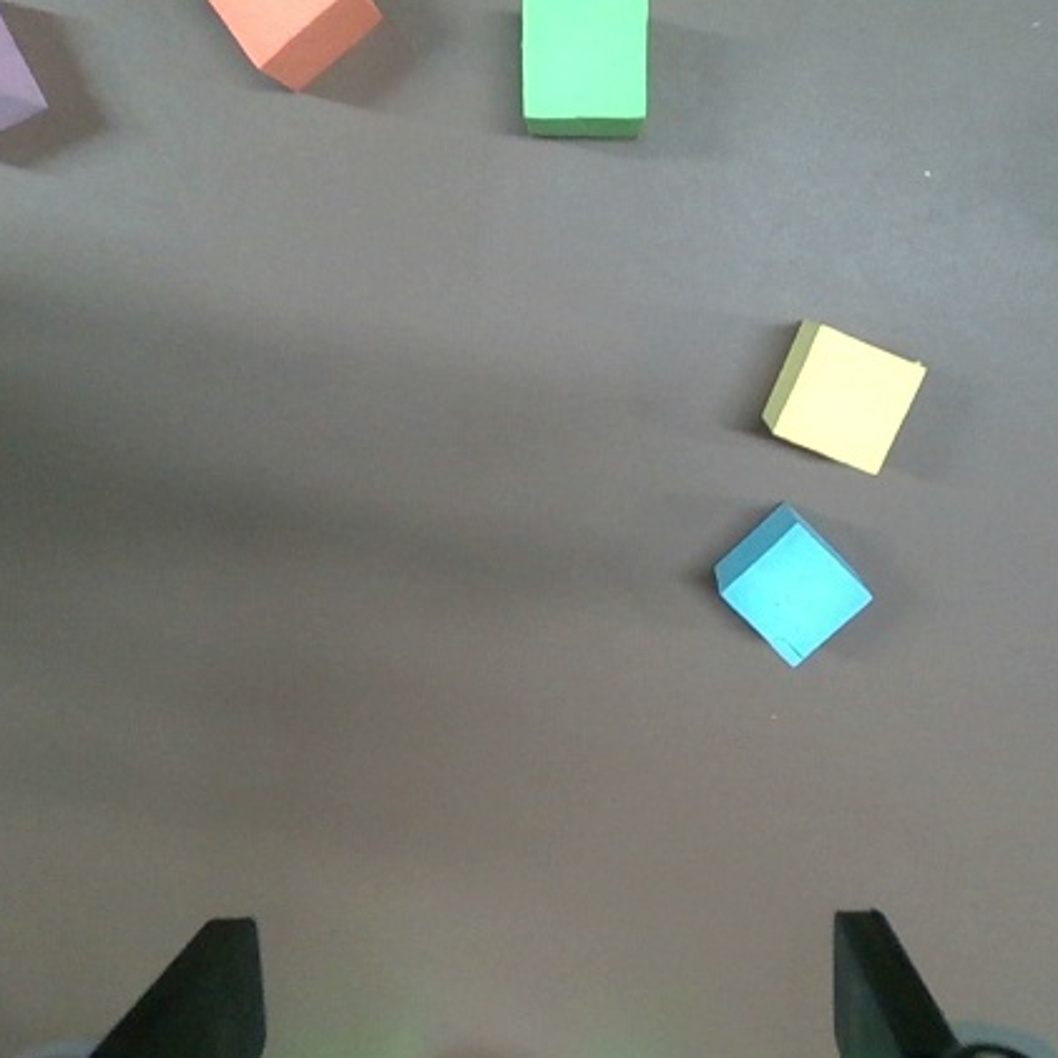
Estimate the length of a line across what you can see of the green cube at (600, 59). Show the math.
Physical span: about 5.9 cm
Opposite edges: (523, 59), (647, 59)
Span in pixels = 647 - 523 = 124 px
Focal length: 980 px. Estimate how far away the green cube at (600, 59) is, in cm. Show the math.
Depth = focal length * physical span / span in pixels = 980 * 5.9 / 124 = 46.6 cm
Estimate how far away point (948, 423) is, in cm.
56.0
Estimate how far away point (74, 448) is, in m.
0.588
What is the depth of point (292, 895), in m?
0.671
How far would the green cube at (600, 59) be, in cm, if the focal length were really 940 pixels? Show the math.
Depth = focal length * physical span / span in pixels = 940 * 5.9 / 124 = 44.7 cm
